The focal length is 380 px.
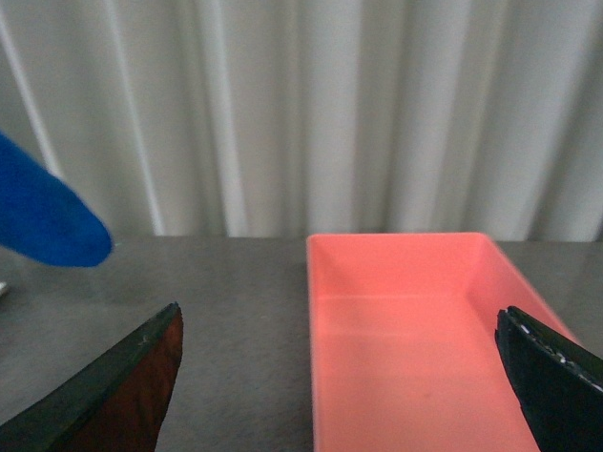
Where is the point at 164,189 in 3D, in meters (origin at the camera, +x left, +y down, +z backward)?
(0.249, -0.067, -0.692)

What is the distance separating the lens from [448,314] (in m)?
0.536

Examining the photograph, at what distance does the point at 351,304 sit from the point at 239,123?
1.091ft

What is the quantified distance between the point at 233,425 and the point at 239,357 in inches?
3.66

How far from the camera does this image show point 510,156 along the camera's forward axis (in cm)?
63.6

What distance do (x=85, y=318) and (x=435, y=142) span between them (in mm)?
593

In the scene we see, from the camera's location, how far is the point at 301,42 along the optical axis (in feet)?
1.896

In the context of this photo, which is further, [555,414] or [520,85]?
[520,85]

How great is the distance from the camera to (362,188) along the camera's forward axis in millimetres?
697

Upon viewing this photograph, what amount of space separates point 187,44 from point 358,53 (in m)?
0.265

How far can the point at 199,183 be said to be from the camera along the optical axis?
728mm

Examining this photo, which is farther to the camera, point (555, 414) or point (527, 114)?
point (527, 114)

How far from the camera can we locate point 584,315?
1.759 ft

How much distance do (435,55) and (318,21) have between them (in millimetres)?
177

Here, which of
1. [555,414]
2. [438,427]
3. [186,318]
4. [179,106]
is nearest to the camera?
[555,414]

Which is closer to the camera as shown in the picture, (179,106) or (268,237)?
(179,106)

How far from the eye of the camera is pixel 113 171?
70.8 centimetres

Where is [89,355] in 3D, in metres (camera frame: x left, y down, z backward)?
(0.269, 0.164, -0.475)

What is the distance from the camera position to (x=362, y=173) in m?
0.676

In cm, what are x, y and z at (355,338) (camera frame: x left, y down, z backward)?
(-7.1, 14.7, -49.6)

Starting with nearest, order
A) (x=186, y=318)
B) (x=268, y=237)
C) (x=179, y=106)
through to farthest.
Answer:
(x=186, y=318)
(x=179, y=106)
(x=268, y=237)

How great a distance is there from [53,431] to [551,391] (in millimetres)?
94

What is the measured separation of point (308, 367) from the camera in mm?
457
